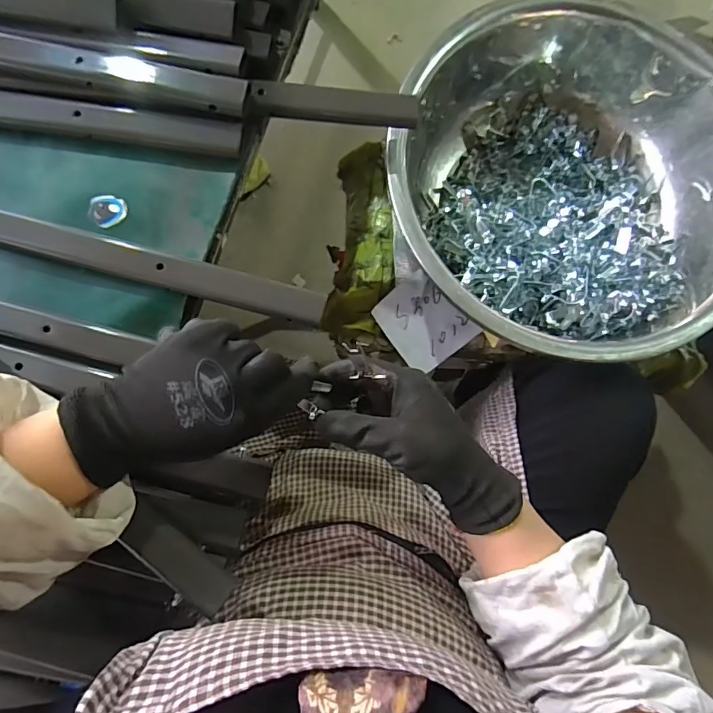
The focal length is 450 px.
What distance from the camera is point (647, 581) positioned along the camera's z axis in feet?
3.93

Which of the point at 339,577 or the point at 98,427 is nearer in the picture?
the point at 98,427

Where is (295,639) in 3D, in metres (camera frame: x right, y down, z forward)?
(-0.031, 0.147, 0.226)

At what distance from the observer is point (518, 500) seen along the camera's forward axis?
31.4 centimetres

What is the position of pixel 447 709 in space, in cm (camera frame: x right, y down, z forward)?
(4.1, 15.8, 19.5)

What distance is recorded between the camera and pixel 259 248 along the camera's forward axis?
3.958ft

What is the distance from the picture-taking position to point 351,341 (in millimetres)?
547

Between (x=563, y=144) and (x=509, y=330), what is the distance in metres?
0.28

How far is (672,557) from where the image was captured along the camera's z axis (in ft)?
3.80

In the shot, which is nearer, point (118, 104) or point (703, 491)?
point (118, 104)

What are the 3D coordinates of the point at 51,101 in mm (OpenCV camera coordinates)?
(-263, -218, 400)

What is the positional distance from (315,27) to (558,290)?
1115mm

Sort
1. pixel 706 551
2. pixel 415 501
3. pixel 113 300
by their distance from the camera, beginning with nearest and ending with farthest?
pixel 113 300
pixel 415 501
pixel 706 551

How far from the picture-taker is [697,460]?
1.13 m

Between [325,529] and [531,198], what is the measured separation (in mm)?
438

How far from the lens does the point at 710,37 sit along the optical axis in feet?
4.44

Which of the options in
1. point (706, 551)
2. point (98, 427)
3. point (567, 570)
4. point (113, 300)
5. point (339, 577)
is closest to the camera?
point (98, 427)

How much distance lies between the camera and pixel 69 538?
0.25 meters

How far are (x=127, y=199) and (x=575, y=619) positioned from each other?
475 millimetres

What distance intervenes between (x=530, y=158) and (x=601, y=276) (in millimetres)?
204

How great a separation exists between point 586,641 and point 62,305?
469 mm

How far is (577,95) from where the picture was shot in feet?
1.90

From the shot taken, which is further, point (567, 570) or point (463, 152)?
point (463, 152)
